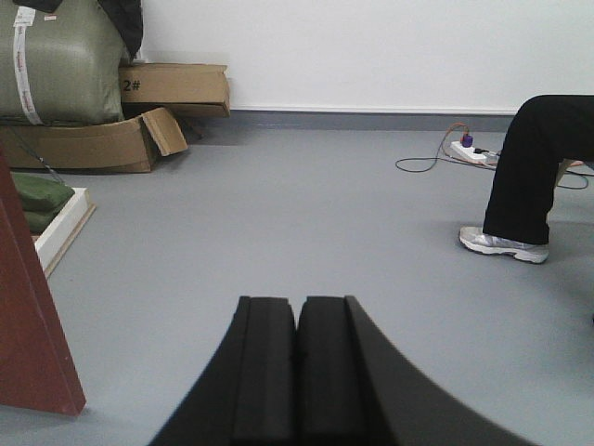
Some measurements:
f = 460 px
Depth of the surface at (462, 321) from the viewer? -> about 136.8 centimetres
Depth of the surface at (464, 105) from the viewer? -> about 254.9 centimetres
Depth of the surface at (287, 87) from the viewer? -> about 251.2 centimetres
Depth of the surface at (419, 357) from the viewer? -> about 125.2 centimetres
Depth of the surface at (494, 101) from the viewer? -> about 253.4 centimetres
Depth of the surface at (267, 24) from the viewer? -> about 233.4 centimetres
